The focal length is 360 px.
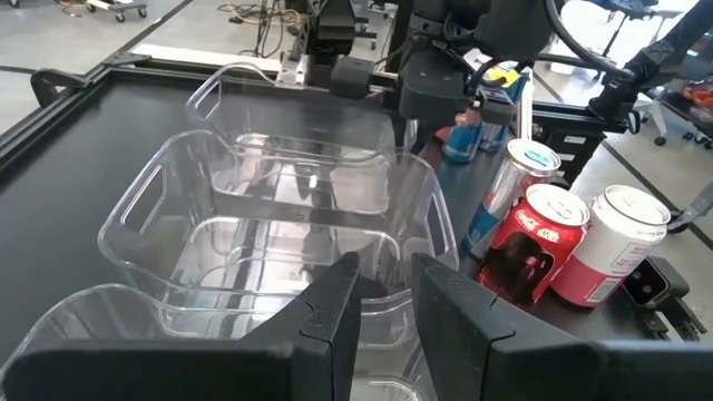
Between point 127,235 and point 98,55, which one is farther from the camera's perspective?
point 98,55

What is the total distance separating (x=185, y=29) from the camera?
10.816 ft

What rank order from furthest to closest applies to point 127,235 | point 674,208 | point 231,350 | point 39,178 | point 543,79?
point 543,79, point 674,208, point 39,178, point 127,235, point 231,350

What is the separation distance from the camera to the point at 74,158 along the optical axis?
0.460 m

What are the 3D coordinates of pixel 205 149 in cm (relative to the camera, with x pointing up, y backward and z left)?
(5.5, -36.5, 15.6)

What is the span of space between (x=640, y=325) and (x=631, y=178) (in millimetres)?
2212

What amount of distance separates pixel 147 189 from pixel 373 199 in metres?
0.240

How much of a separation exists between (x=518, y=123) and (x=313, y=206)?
1.364ft

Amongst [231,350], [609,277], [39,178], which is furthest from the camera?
[39,178]

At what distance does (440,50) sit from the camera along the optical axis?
0.318m

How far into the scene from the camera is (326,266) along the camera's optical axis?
0.373 metres

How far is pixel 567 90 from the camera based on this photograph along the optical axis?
122.11 inches

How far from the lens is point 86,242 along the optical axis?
363 millimetres

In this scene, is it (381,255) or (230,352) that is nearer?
(230,352)

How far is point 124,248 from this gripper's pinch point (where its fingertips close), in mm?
233

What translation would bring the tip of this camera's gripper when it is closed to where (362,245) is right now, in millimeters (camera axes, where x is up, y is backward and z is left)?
(-27, -293, 7)

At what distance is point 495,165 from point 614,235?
27.2 cm

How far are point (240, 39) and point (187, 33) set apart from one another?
1.494 feet

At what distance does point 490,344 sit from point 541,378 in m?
0.014

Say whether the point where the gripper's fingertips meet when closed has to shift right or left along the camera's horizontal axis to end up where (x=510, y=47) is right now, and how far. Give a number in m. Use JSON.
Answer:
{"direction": "right", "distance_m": 0.100}

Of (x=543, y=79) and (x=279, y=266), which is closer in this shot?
(x=279, y=266)

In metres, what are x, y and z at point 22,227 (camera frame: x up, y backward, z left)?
(-0.024, -0.366, 0.345)

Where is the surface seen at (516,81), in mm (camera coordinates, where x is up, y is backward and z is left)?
(185, -540, -236)

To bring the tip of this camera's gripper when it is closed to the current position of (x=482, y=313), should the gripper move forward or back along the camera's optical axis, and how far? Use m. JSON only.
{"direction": "back", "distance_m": 0.043}

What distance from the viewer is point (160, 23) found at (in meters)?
3.321

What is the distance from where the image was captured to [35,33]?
114.58 inches

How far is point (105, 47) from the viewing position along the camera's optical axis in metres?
2.885
